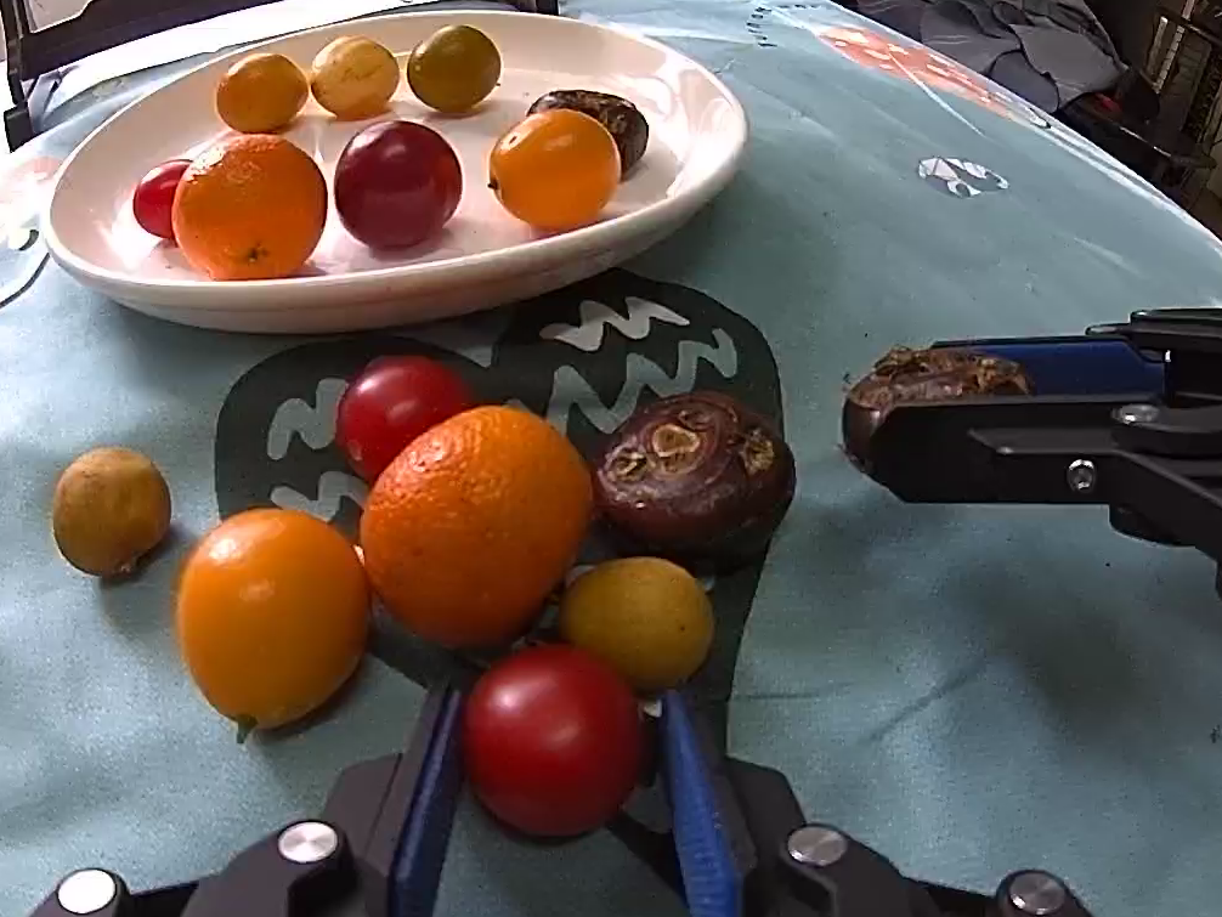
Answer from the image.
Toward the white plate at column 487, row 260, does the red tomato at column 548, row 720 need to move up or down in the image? up
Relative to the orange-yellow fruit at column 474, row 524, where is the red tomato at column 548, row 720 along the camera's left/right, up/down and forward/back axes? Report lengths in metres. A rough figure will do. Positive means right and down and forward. (0.01, 0.03, -0.01)
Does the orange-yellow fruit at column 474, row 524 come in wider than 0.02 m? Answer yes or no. Yes
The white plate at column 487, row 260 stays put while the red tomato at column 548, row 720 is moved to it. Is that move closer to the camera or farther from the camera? farther
